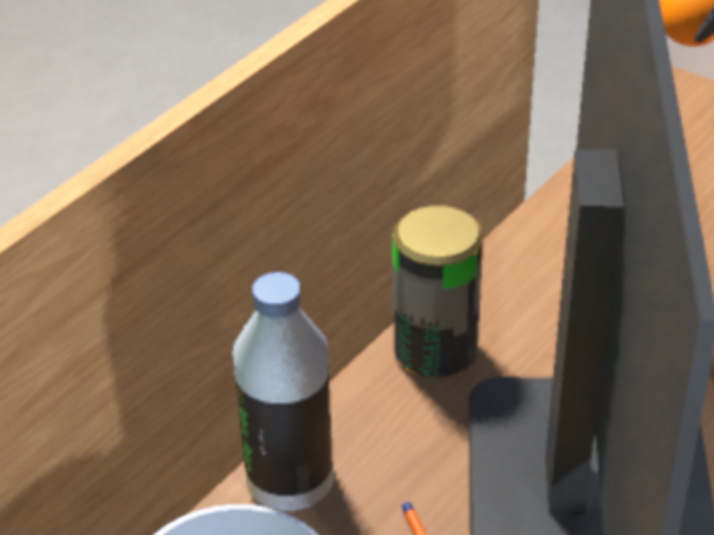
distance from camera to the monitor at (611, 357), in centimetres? 93.9
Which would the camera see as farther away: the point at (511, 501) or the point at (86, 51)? point at (86, 51)
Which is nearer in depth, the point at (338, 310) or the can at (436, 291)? can at (436, 291)
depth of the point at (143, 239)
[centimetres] 118.6
